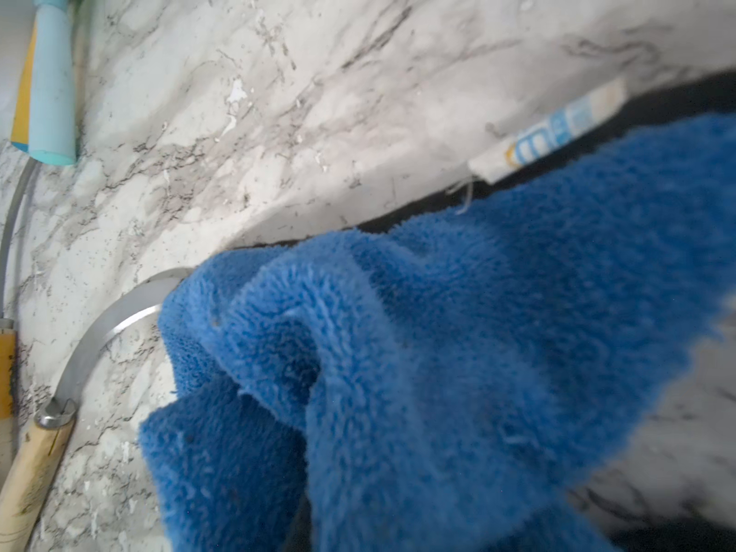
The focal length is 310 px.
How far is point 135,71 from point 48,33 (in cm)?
8.3

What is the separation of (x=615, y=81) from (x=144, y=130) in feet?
0.73

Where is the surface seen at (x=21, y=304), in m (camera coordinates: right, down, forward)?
(-0.297, 0.023, 0.239)

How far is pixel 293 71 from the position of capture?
13.0cm

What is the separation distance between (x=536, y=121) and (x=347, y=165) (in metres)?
0.06

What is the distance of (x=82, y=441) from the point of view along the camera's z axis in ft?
0.59

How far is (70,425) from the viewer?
0.602 feet

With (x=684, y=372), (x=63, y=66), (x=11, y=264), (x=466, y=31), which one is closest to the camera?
(x=684, y=372)

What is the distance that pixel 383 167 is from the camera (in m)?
0.11

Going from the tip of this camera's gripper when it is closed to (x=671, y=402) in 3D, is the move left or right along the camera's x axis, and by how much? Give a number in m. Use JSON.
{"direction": "right", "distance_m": 0.075}

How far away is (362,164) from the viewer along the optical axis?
0.368ft

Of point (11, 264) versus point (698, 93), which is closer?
point (698, 93)

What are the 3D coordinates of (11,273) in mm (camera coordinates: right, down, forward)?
(-325, -2, 253)

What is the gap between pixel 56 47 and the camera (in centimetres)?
19.8

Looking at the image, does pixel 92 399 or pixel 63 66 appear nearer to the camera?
pixel 92 399

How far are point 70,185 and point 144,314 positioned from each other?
146mm

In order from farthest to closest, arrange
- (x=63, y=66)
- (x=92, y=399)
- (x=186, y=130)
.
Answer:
(x=63, y=66)
(x=92, y=399)
(x=186, y=130)

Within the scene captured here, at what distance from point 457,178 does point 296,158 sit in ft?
0.21

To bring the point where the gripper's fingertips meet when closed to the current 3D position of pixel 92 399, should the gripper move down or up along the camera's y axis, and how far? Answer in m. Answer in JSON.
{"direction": "down", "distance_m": 0.022}

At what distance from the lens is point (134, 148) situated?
18.1 centimetres

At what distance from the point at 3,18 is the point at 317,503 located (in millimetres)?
382

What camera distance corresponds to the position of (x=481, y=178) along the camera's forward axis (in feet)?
0.31

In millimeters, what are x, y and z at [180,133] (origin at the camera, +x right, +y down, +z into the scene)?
(-104, -73, 161)

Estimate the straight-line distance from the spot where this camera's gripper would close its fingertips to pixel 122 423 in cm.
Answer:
14.9

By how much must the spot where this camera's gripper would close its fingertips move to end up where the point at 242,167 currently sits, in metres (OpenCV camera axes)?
(-0.051, -0.097, 0.043)

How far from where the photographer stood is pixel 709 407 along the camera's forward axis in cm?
7.3
